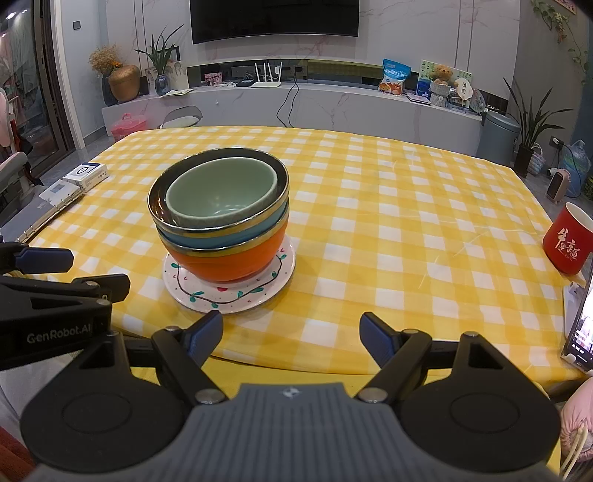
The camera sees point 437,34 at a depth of 48 inches.
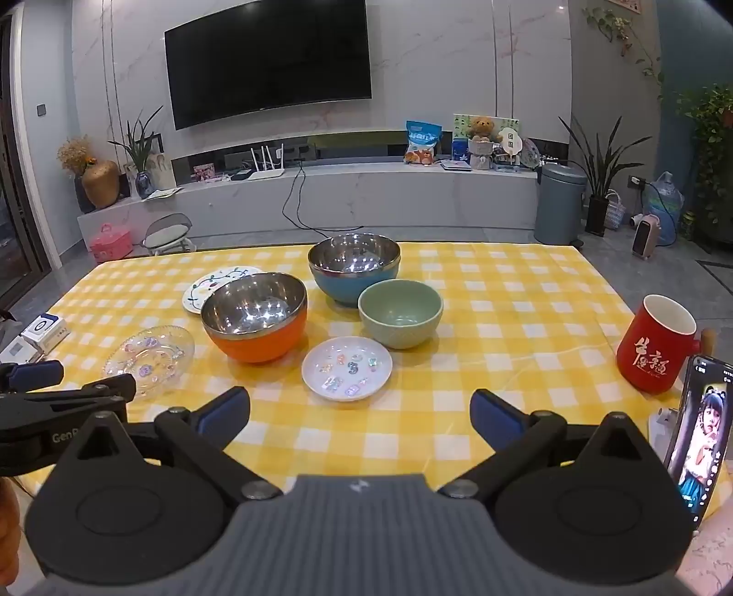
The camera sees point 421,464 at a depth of 11 inches.
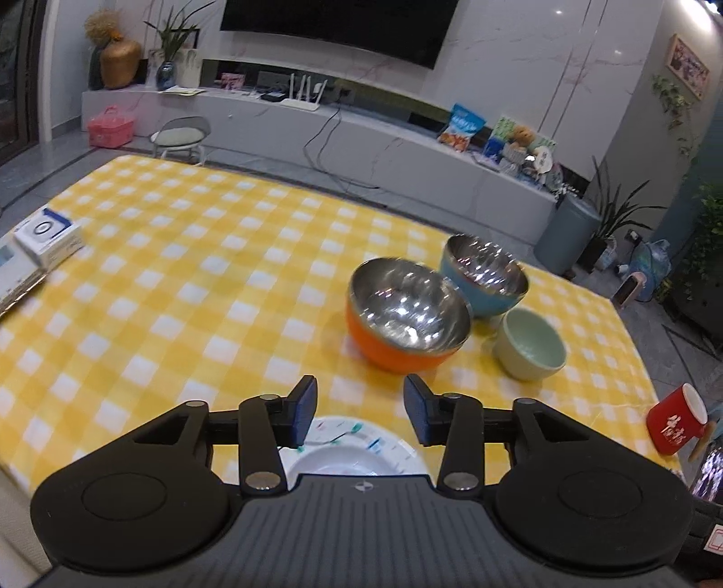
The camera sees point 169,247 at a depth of 15 inches.
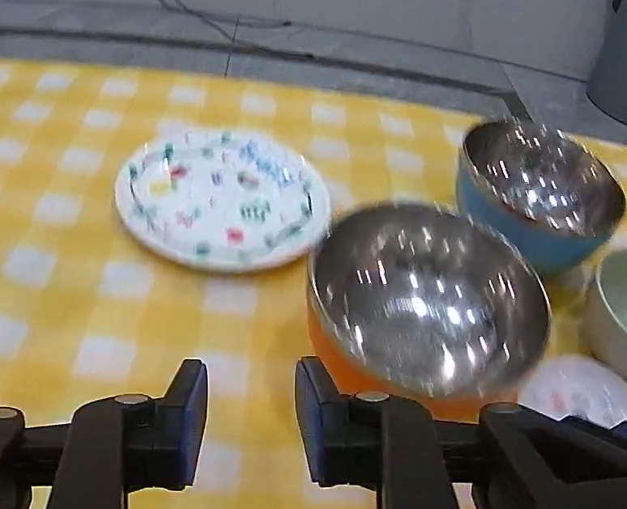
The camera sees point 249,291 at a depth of 14 inches.
